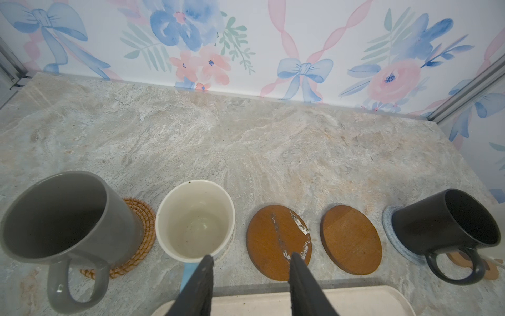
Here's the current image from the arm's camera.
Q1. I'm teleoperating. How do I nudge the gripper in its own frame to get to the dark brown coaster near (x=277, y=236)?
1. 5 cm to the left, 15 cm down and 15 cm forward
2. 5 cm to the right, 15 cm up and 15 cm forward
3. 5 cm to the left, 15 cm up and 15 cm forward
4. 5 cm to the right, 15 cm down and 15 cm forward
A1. 4.

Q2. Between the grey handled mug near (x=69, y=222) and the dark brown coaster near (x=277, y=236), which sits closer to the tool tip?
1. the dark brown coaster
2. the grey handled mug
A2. 1.

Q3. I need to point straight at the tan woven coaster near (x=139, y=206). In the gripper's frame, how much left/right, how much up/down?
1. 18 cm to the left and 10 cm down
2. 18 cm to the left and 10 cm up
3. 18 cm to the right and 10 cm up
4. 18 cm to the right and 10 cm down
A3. 1.

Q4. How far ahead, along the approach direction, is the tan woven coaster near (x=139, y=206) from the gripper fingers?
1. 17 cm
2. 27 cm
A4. 1.

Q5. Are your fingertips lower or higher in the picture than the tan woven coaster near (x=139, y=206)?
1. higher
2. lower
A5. 2.

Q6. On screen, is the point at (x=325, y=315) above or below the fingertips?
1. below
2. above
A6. 1.

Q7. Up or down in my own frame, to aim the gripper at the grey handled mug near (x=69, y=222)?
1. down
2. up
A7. 1.

